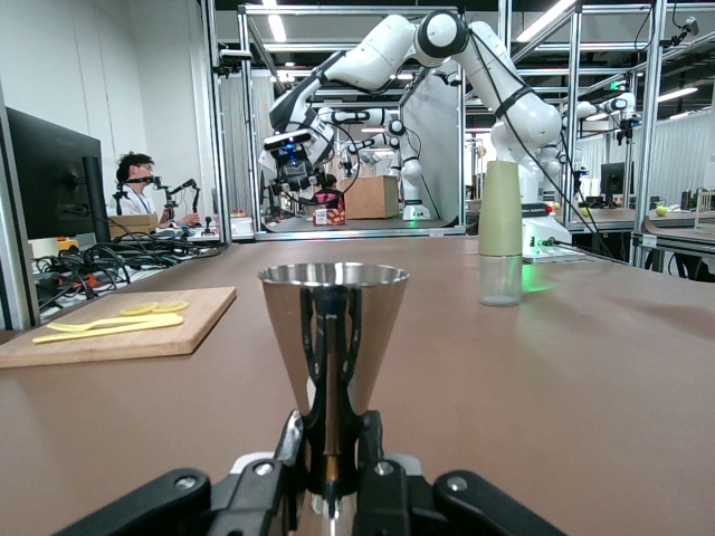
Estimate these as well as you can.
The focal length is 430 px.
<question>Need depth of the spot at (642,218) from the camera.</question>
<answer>Approx. 1.840 m</answer>
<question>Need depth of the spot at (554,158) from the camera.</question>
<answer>Approx. 1.225 m</answer>
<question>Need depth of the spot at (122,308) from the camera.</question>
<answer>Approx. 0.696 m</answer>
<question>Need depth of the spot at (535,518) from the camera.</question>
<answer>Approx. 0.096 m</answer>
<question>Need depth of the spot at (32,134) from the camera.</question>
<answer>Approx. 1.114 m</answer>
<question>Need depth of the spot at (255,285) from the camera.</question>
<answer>Approx. 0.952 m</answer>
